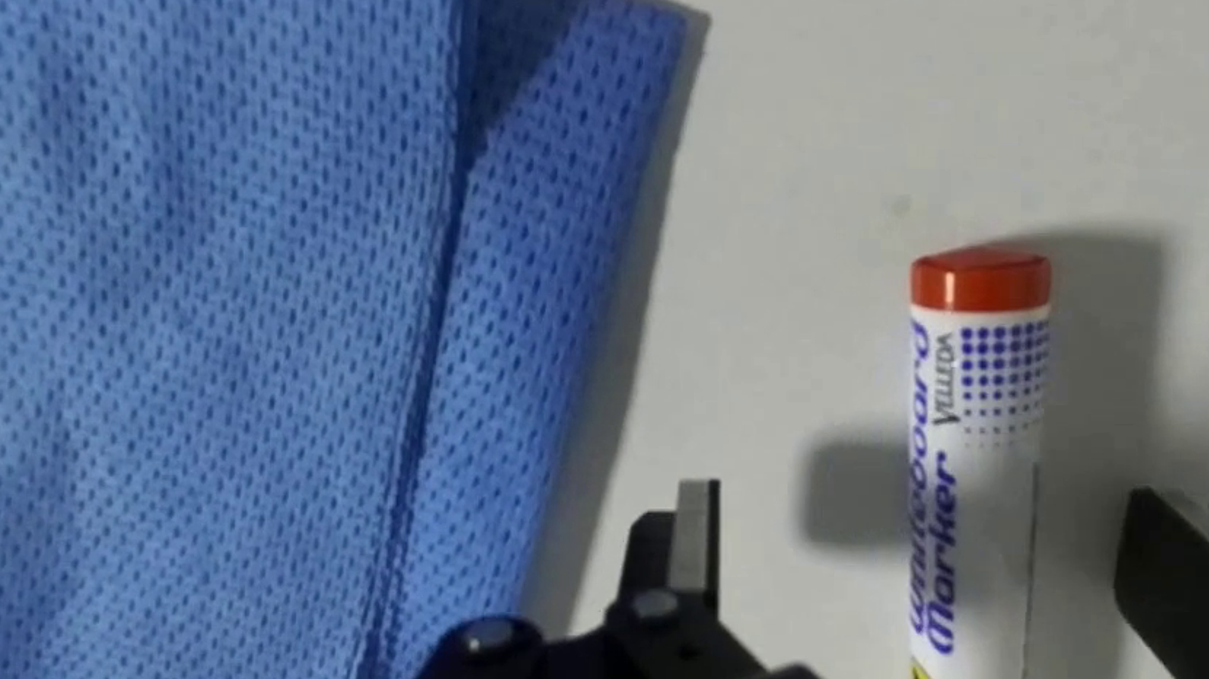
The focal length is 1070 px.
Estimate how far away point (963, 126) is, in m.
0.16
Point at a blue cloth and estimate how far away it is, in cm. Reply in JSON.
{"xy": [270, 124], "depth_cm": 17.3}
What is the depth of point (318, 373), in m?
0.19
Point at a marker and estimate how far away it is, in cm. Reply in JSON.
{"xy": [977, 284], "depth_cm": 14.8}
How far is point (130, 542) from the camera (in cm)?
20.9
